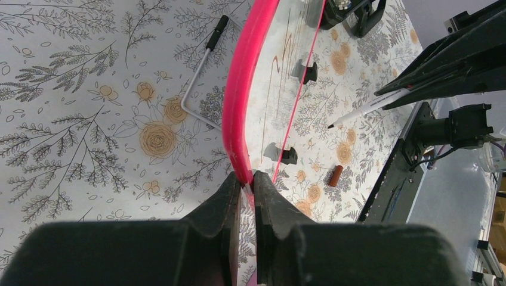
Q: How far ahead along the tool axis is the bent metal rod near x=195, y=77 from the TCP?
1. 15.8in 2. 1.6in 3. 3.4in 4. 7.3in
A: 4.
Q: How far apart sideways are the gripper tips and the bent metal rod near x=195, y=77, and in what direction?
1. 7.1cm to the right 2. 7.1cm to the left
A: 2.
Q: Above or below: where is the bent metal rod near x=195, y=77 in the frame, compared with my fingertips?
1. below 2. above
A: 2.
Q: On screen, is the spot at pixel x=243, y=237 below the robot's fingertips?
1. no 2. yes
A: 2.
